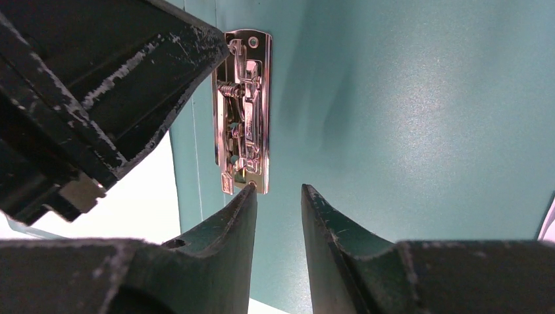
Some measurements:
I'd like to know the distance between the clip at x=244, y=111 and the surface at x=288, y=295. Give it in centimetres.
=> 15.0 centimeters.
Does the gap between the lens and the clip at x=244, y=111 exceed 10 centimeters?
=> Yes.
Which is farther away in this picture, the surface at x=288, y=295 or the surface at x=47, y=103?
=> The surface at x=288, y=295.
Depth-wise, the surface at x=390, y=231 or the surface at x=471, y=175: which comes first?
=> The surface at x=471, y=175.
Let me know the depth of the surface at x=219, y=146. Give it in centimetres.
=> 17.6 centimeters.
